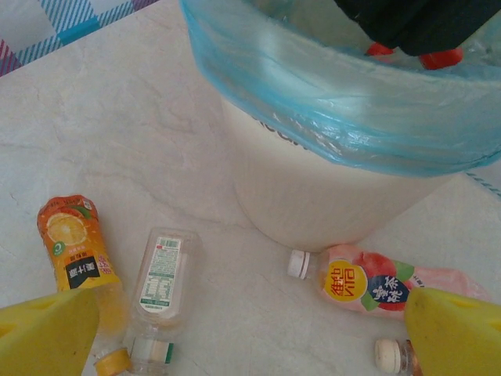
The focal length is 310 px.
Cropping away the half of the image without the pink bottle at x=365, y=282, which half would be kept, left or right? right
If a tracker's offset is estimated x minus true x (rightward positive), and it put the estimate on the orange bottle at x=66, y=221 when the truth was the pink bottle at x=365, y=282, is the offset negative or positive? negative
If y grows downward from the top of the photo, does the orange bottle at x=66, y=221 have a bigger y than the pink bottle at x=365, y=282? no
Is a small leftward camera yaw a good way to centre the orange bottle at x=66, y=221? yes
